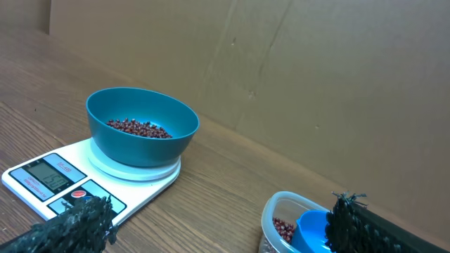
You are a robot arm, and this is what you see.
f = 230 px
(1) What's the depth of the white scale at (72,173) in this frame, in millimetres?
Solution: I'd say 301mm.
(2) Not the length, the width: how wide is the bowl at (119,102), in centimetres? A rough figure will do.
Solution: That'd be about 14cm.
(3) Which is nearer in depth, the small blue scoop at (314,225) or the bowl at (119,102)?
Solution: The small blue scoop is closer.
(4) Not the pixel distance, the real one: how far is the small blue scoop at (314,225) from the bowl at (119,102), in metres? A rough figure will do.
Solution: Close to 0.36m.
